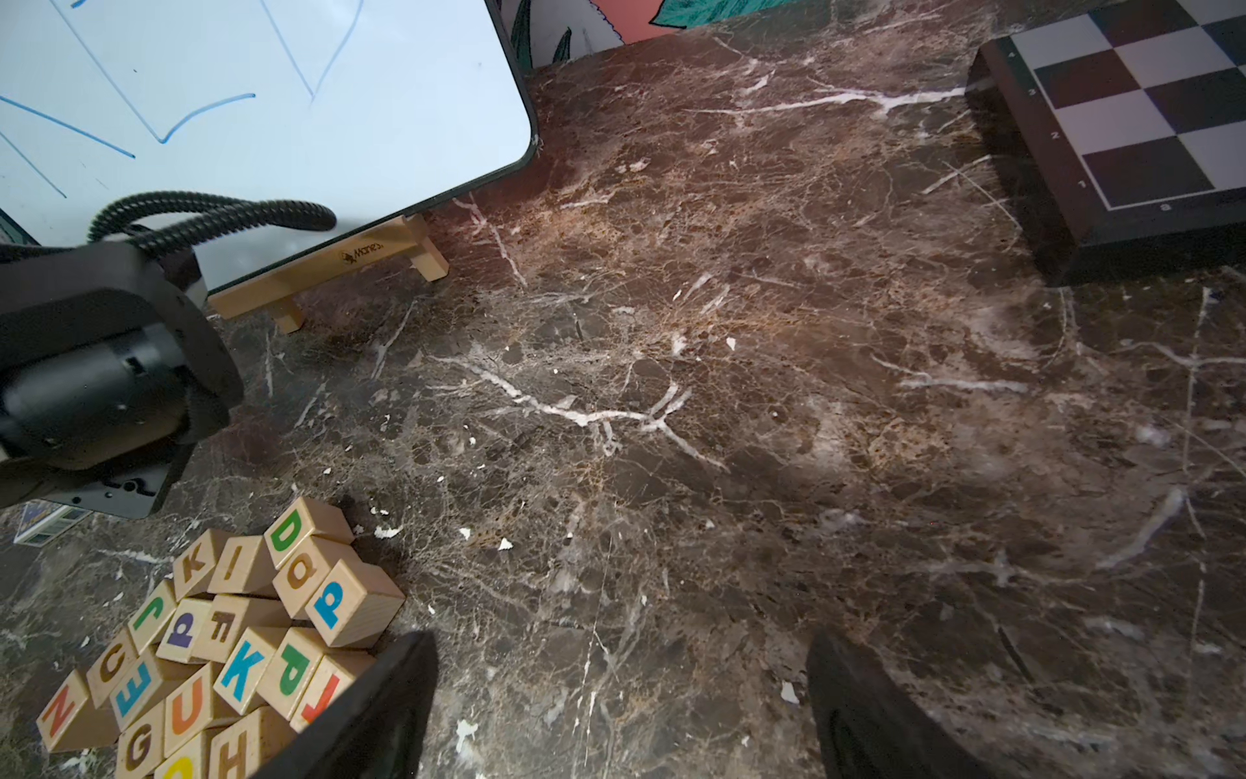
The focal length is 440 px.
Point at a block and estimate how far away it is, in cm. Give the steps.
Location: (357, 602)
Opposite edges: (322, 583), (383, 629)
Size in pixels = sqrt((383 - 322)^2 + (629 - 583)^2) = 76 px
Actual size: about 3.9 cm
Distance = focal length * actual size / size in pixels = 440 * 3.9 / 76 = 22.6 cm
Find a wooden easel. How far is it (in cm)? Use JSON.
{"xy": [400, 236], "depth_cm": 31.4}
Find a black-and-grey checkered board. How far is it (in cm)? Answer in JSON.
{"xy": [1131, 79], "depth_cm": 20.7}
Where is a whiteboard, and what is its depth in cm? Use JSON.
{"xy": [361, 106], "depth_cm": 28.5}
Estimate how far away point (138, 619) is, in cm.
26.4
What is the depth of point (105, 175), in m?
0.315
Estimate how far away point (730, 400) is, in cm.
23.4
